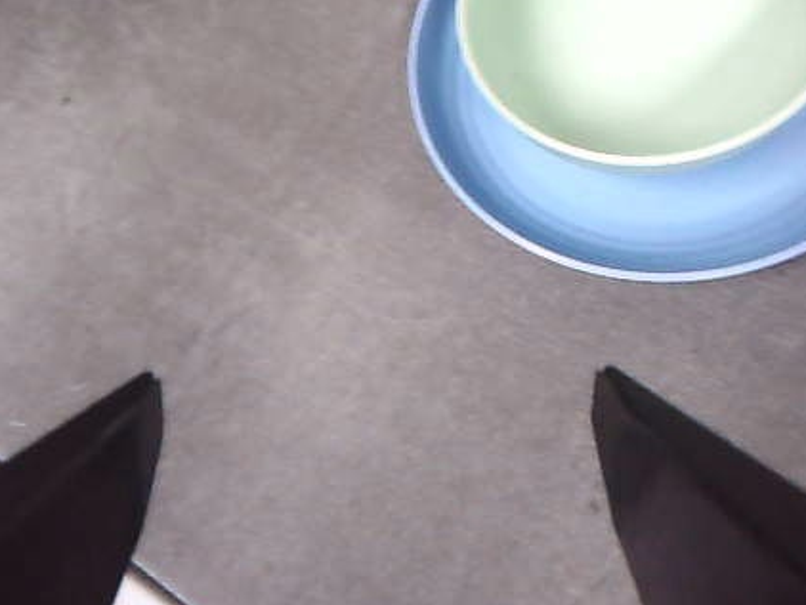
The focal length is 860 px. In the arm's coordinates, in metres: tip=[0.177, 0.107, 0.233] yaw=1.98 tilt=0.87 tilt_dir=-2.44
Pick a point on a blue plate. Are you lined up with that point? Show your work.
Blue plate: at (745, 212)
Where the gripper would land if lowered vertically: (564, 526)
Offset right in the image: about 0.077 m
Offset up in the image: about 0.108 m
Image right, in the arm's axes = (cos(yaw), sin(yaw)) = (cos(1.98), sin(1.98)) = (-0.398, 0.917)
Image up, in the arm's axes = (-sin(yaw), cos(yaw)) = (-0.917, -0.398)
Move = offset right * image right + offset up * image up = 0.077 * (-0.398, 0.917) + 0.108 * (-0.917, -0.398) = (-0.130, 0.028) m
Goal = tip + move = (0.177, 0.107) + (-0.130, 0.028) = (0.047, 0.135) m
Distance to move = sqrt((-0.130)^2 + 0.028^2) = 0.133 m
Lined up (within 0.02 m)? 0.133 >= 0.02, so no
